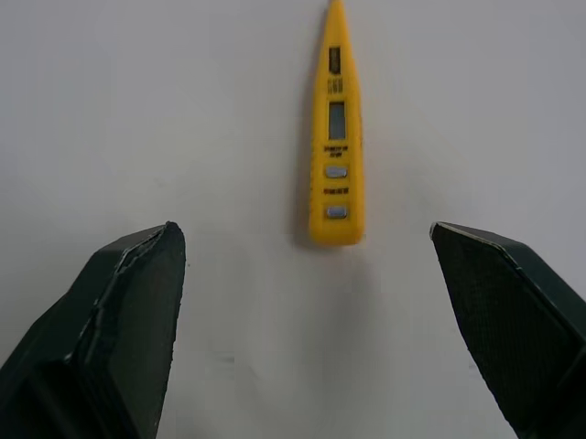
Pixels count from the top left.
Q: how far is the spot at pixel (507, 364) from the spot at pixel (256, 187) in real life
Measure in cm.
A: ~9 centimeters.
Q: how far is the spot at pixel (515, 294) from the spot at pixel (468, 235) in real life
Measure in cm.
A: ~2 centimeters.
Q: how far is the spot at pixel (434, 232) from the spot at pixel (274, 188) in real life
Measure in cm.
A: ~6 centimeters.
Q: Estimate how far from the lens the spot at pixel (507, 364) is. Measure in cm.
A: ~7 centimeters.
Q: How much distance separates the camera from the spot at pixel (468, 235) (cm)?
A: ~8 centimeters.
